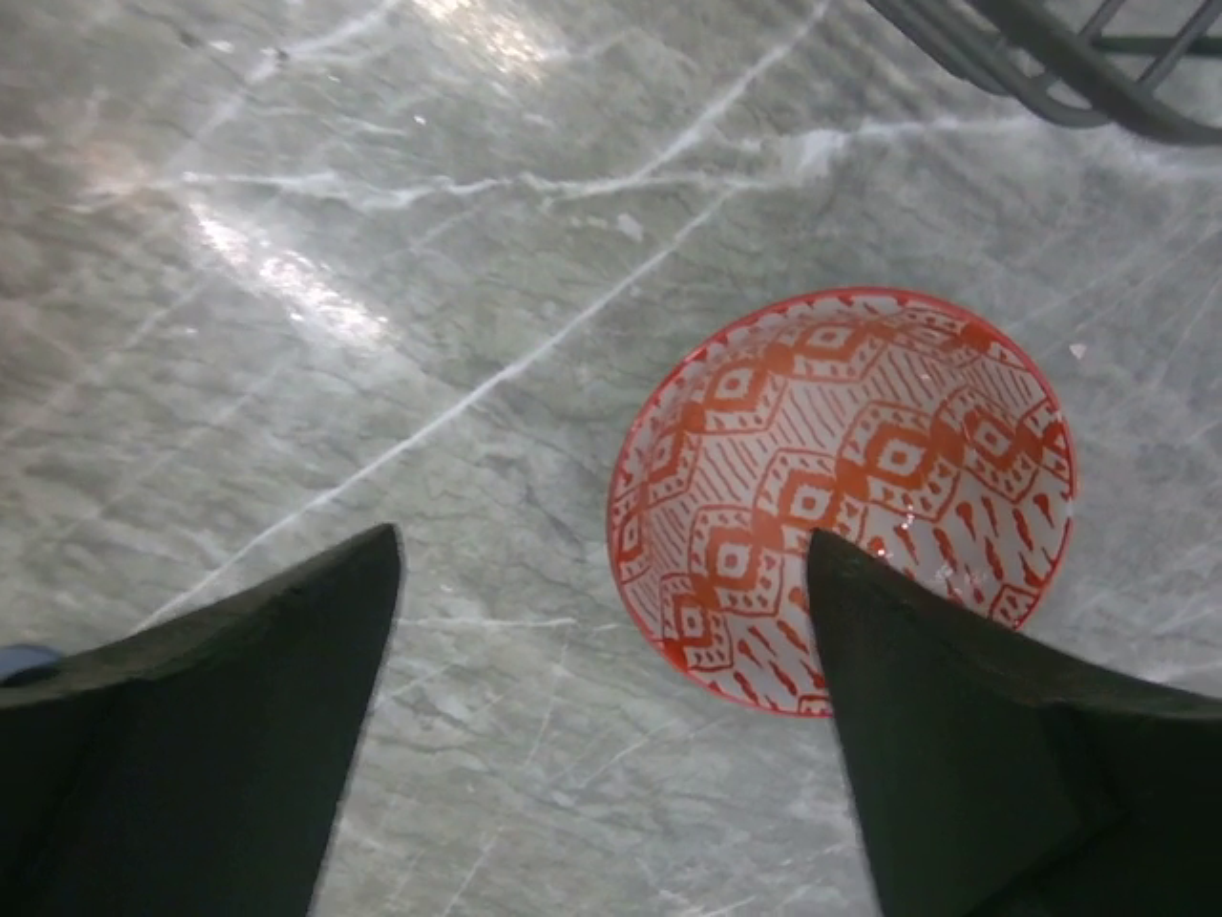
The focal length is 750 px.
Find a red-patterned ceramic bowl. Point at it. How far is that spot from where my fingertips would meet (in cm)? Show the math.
Where the fingertips would meet: at (598, 548), depth ≈ 14.9 cm
Red-patterned ceramic bowl: at (871, 415), depth ≈ 22.3 cm
Forward = object depth - fingertip depth = 22.3 - 14.9 = 7.4 cm
Right of the fingertips ≈ 7.9 cm
Down from the fingertips ≈ -3.0 cm
Straight-line distance = √(forward² + right² + down²) = √(7.4² + 7.9² + (-3.0)²) = 11.2 cm
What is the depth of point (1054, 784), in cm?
6.0
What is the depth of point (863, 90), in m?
0.20
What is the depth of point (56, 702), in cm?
6.2
